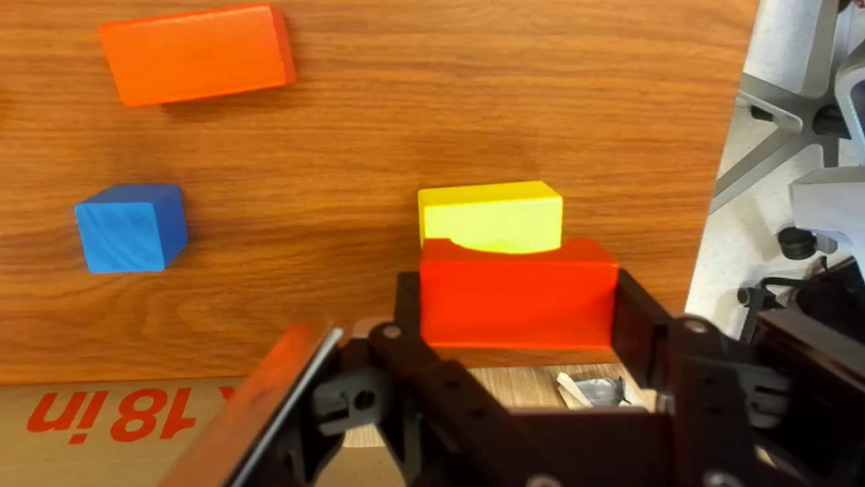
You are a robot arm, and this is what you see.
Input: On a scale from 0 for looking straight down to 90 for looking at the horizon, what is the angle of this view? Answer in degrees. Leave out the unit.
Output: 22
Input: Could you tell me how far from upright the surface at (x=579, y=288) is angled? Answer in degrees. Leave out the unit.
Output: 80
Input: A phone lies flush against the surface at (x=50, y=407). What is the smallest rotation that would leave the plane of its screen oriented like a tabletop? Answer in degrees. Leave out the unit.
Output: 74
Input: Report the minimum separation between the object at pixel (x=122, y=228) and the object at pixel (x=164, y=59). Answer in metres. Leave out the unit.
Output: 0.04
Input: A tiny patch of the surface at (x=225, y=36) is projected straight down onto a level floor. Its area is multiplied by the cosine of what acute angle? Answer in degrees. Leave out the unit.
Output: 2
